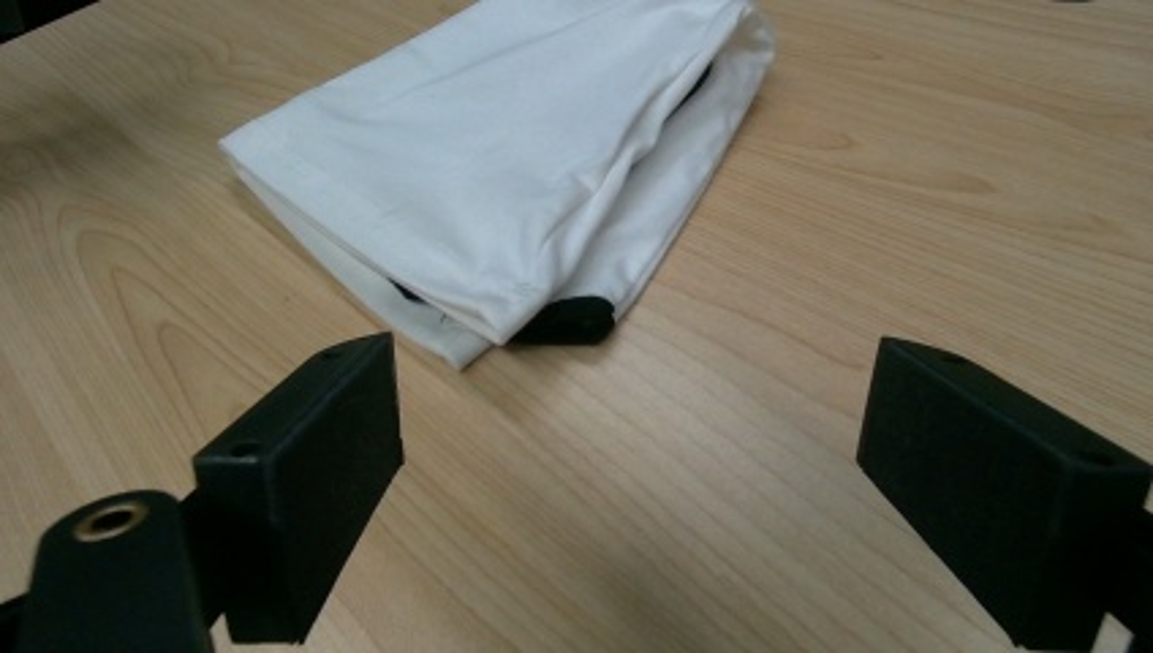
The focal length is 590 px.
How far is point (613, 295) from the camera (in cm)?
19.1
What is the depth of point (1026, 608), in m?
0.068
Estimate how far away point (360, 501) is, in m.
0.084
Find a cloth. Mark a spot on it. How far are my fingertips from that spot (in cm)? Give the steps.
Where the fingertips would meet: at (622, 360), depth ≈ 11.2 cm
Cloth: at (504, 151), depth ≈ 22.5 cm
Ahead = object depth - fingertip depth = 22.5 - 11.2 = 11.3 cm
Right of the fingertips ≈ -3.6 cm
Down from the fingertips ≈ -7.3 cm
Straight-line distance = √(ahead² + right² + down²) = √(11.3² + (-3.6)² + (-7.3)²) = 13.9 cm
